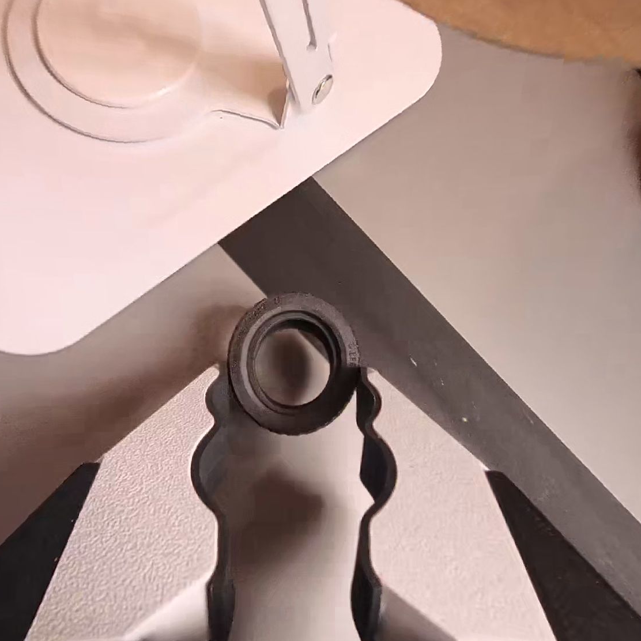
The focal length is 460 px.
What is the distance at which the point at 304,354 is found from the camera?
0.596ft

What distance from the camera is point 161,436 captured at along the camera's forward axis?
0.097m

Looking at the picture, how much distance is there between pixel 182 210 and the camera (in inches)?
7.43

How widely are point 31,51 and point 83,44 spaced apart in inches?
0.80

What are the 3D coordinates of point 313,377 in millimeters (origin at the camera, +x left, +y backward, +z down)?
(3, -180, 24)

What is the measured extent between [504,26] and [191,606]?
8.2 cm

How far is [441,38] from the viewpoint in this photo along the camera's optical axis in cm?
23.4

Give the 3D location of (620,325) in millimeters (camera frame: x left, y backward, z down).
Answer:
(-126, -206, 5)

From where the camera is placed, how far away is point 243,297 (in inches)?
7.30

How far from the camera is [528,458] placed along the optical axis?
182 mm

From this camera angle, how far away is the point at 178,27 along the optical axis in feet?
0.668

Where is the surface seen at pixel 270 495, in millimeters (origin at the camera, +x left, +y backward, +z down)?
(19, -163, 66)

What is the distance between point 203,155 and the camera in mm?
197

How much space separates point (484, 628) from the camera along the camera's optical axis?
0.058 metres
